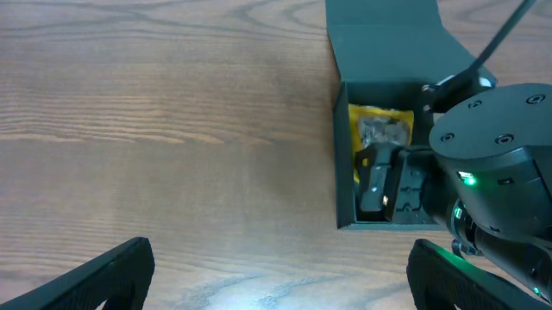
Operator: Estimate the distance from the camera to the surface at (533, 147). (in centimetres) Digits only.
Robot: 11.8
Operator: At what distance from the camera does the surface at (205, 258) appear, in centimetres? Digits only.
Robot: 36.9
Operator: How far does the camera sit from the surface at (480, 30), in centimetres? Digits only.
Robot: 47.8
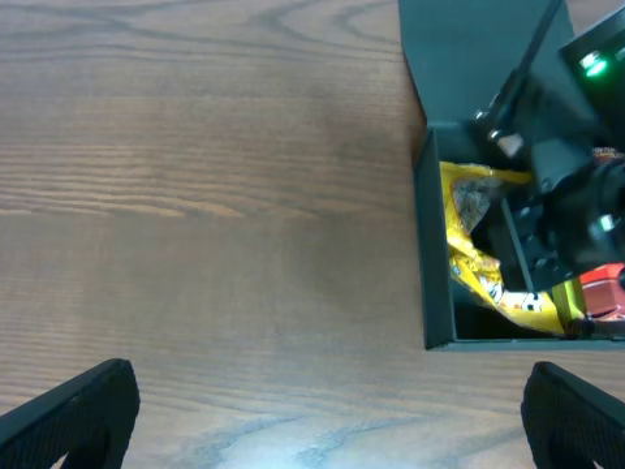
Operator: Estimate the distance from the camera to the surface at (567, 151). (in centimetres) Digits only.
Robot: 25.8
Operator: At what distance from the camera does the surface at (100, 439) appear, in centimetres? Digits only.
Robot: 8.4
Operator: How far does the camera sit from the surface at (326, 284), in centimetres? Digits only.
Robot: 39.6
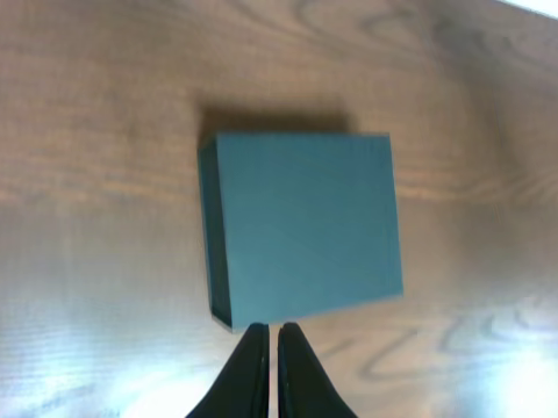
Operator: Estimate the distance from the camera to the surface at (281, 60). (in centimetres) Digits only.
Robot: 46.8
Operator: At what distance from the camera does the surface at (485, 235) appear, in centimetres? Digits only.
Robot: 60.4
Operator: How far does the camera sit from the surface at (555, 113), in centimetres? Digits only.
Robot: 70.0
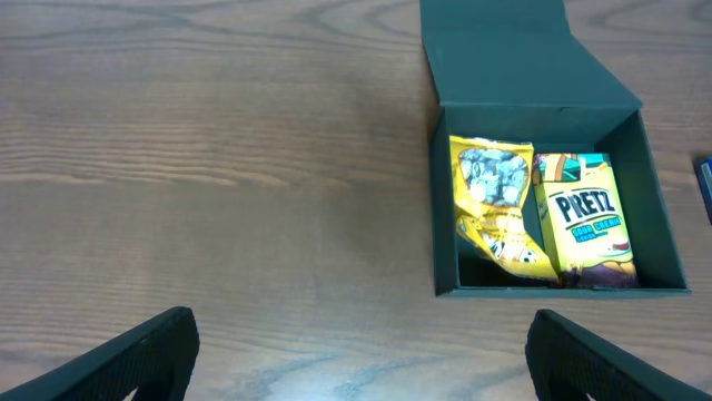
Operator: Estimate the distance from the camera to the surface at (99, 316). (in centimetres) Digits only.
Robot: 37.9
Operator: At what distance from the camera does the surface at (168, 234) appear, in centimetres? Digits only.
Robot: 40.5
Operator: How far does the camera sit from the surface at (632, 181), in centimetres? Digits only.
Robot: 36.0
